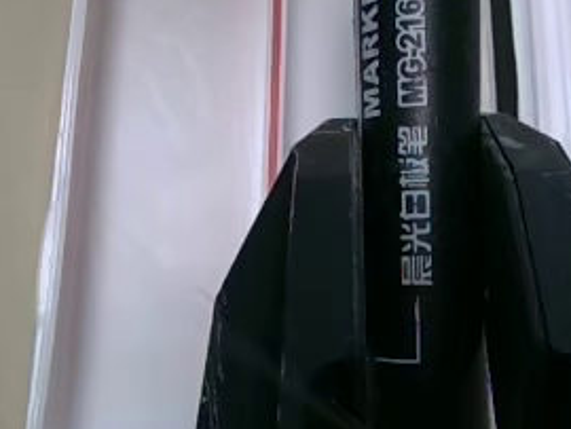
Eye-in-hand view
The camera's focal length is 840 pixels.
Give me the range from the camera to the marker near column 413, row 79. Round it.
10 centimetres
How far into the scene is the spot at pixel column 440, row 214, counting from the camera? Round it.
10 centimetres
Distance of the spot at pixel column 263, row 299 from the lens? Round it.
9 centimetres
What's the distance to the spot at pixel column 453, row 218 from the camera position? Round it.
10 centimetres
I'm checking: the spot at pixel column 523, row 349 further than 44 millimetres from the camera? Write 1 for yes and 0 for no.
1
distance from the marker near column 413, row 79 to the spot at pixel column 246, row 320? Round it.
4 centimetres
